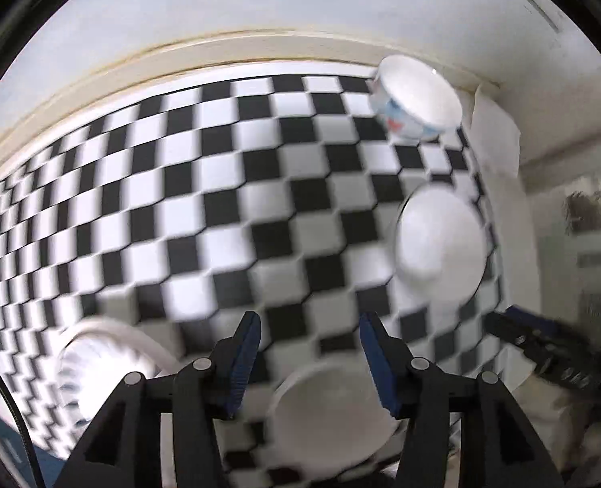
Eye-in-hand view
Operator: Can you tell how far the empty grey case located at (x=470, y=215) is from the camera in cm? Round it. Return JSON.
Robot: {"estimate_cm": null}
Operator: Give the depth of the spot at (x=143, y=106) relative to the camera. (Unit: cm) Round it. Return JSON.
Robot: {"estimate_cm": 22}
Operator: Give the pixel coordinates of a black-and-white checkered tablecloth. Return JSON.
Robot: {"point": [211, 188]}
